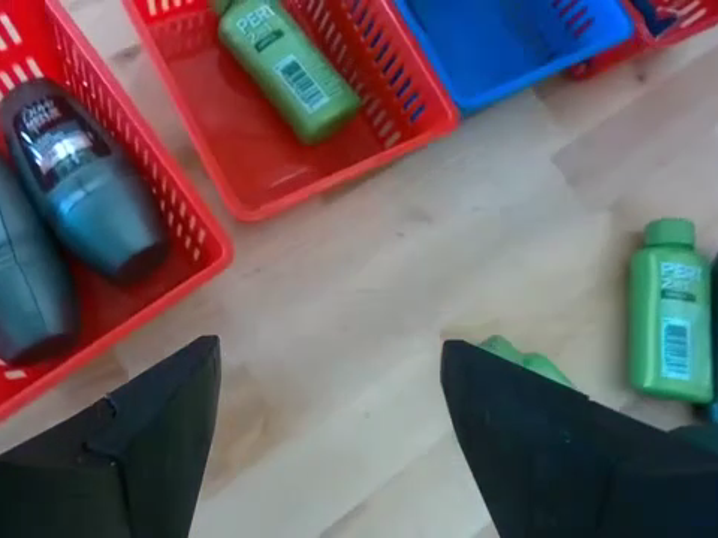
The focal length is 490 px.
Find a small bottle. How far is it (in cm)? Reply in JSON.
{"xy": [12, 290], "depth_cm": 18.5}
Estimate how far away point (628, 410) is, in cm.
26.3
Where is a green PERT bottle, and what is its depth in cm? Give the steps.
Position in the image: (670, 345)
Endpoints: (666, 218), (671, 398)
Size in pixels = sqrt((671 - 666)**2 + (398 - 218)**2) = 180 px
True size ~ 9.7 cm
Distance from the camera = focal length * true size / size in pixels = 490 * 9.7 / 180 = 26.4 cm
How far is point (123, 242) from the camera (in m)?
0.198
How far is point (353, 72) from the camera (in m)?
0.265
